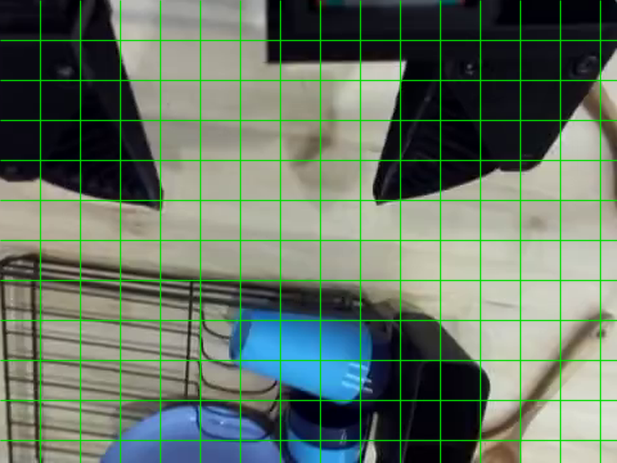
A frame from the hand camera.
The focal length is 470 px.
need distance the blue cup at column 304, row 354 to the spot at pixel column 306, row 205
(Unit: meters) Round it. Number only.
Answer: 0.14
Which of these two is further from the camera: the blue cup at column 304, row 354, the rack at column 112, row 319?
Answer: rack
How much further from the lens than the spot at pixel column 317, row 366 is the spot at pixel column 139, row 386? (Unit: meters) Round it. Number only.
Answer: 0.12
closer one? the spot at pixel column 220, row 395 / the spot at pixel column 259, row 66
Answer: spot at pixel column 259, row 66
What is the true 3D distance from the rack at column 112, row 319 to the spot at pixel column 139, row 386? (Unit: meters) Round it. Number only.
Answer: 0.08
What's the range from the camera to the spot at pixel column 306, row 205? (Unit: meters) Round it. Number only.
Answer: 0.45
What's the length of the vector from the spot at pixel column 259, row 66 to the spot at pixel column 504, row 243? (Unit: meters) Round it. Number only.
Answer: 0.28
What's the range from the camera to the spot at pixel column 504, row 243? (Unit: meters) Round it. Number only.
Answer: 0.46
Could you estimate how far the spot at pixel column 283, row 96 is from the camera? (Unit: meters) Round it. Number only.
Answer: 0.43
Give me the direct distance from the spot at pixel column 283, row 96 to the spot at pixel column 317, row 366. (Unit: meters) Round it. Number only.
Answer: 0.24
